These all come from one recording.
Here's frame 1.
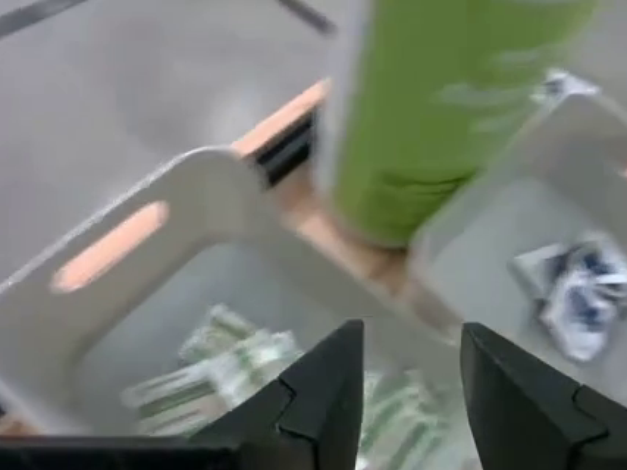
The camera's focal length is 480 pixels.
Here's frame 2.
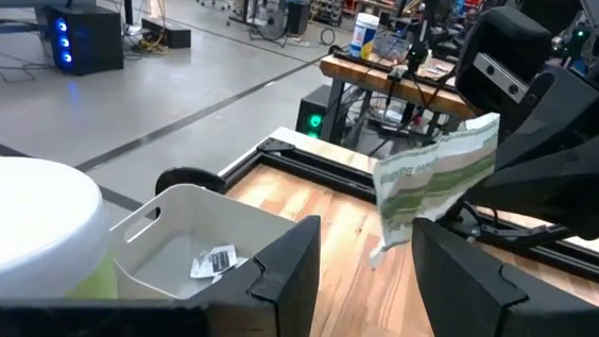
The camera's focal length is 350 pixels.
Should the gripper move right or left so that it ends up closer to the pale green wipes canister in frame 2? left
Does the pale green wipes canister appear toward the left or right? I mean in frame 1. right
